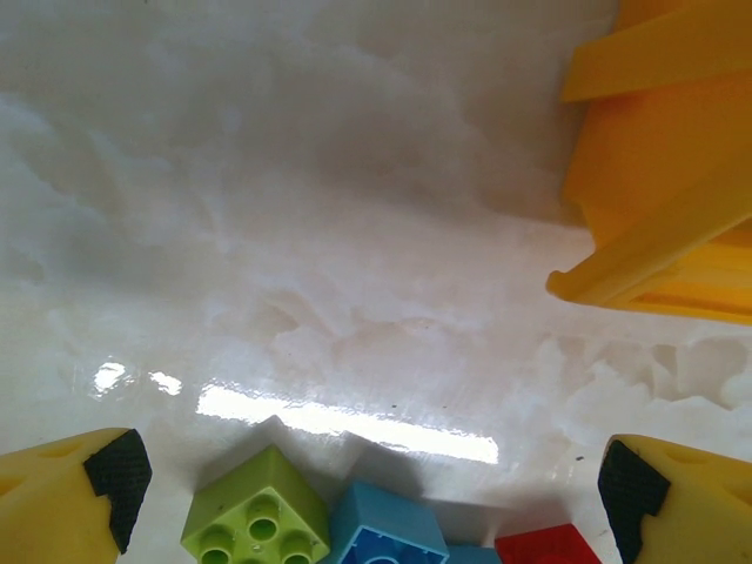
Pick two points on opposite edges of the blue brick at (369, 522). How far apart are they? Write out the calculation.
Physical span ≈ 3.5 cm
Opposite edges: (330, 522), (437, 522)
Span in pixels = 437 - 330 = 107 px
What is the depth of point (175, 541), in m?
0.151
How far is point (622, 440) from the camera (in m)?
0.087
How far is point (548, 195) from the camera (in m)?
0.137
